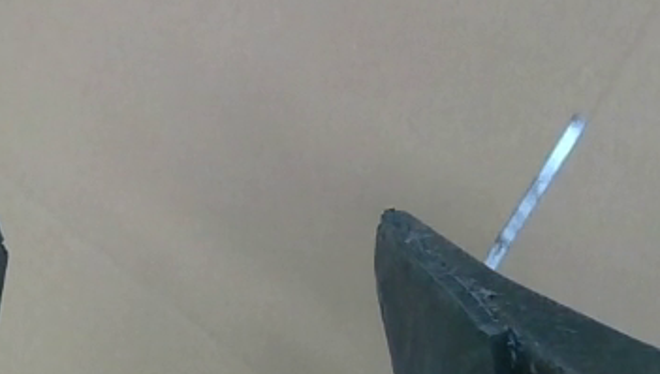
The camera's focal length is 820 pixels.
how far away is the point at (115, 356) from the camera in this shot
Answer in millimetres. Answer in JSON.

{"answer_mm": 277}

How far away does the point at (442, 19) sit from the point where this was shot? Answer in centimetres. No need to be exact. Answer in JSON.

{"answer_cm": 26}

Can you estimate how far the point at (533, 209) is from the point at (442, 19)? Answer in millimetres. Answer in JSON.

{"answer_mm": 65}

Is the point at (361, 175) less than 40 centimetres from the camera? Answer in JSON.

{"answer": true}

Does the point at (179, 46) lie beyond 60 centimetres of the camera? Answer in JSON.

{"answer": false}

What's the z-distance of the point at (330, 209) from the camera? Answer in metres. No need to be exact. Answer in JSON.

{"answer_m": 0.27}

